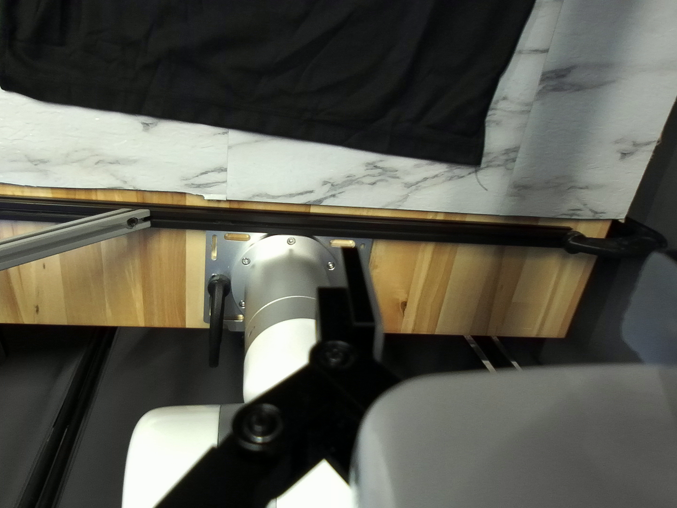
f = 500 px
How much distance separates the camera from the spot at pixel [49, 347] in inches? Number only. 23.0
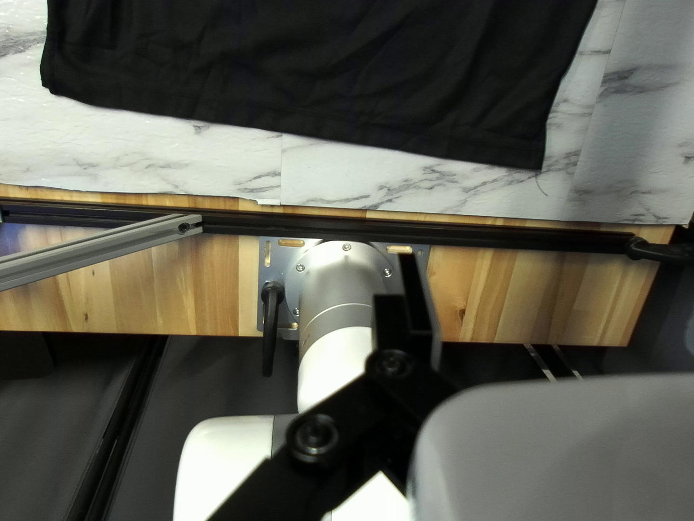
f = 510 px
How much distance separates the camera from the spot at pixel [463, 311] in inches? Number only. 24.1
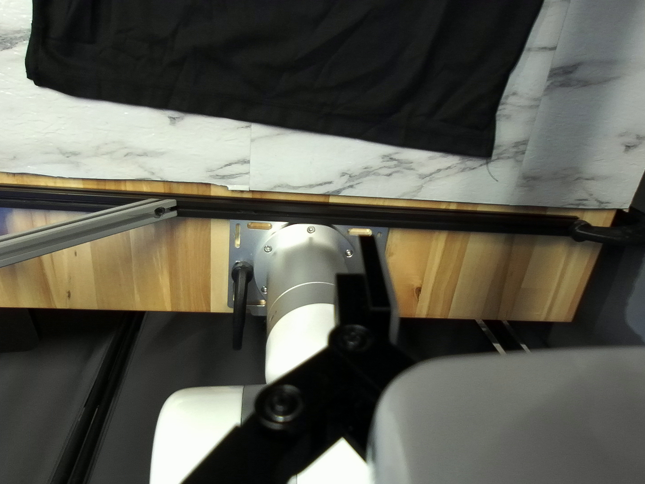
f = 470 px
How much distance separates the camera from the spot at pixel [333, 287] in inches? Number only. 16.9
